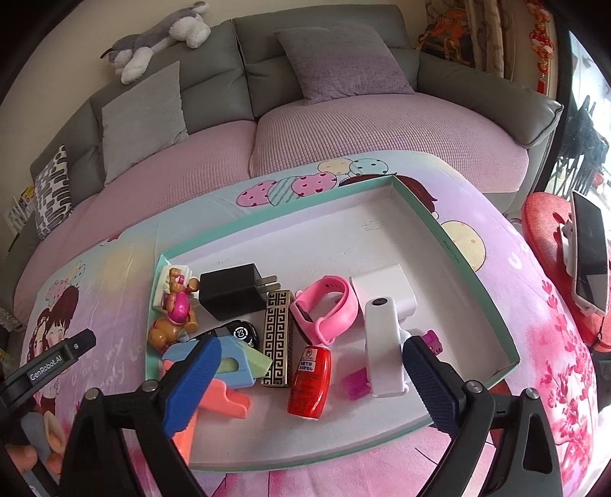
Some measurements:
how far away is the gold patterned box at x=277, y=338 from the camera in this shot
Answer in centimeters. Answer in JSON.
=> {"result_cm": 17}
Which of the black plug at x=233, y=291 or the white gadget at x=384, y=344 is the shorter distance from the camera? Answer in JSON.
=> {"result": "white gadget"}
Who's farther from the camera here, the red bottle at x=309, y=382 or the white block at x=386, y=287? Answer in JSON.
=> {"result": "white block"}
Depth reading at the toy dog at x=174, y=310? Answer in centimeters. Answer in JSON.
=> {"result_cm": 17}
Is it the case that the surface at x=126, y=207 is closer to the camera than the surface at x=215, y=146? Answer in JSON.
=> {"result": true}
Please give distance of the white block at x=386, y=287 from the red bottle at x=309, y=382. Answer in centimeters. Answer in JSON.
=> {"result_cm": 9}
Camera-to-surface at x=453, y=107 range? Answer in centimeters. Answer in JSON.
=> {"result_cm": 51}
